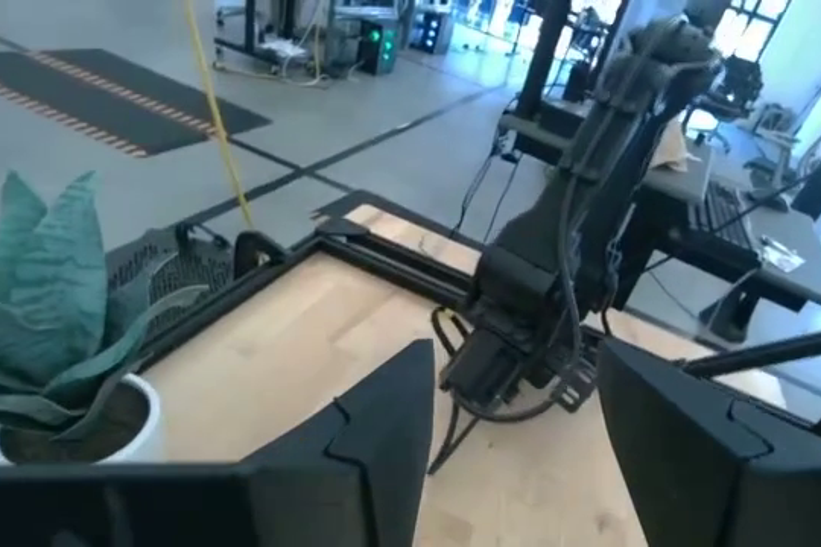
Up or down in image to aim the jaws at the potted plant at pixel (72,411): down
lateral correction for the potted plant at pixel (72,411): 0.264 metres to the left
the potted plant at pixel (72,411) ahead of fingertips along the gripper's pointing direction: 0.162 metres
